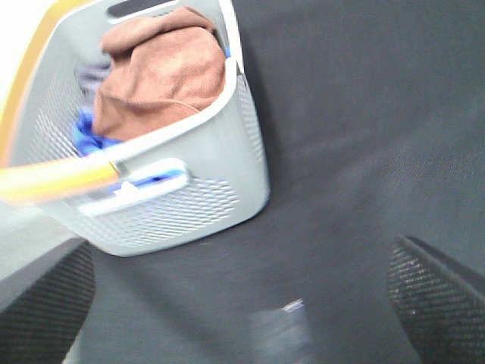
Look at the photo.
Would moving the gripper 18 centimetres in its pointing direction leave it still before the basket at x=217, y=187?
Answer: Yes.
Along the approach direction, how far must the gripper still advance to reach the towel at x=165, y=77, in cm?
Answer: Roughly 43.5 centimetres ahead of the tips.
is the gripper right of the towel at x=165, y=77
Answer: Yes.
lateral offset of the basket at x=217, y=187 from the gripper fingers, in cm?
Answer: It's 2.0 centimetres left.
